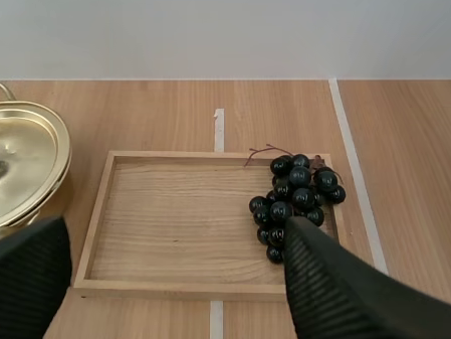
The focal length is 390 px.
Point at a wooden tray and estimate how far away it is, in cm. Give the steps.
Location: (172, 233)
Opposite edges: (179, 298), (181, 152)
Size in the image = √((181 − 179)² + (298 − 152)²) = 146 px
Actual size ≈ 16.1 cm
Depth = focal length × actual size / size in the image = 390 × 16.1 / 146 = 43.0 cm
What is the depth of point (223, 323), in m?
0.361
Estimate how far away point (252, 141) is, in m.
0.501
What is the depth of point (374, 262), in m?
0.396
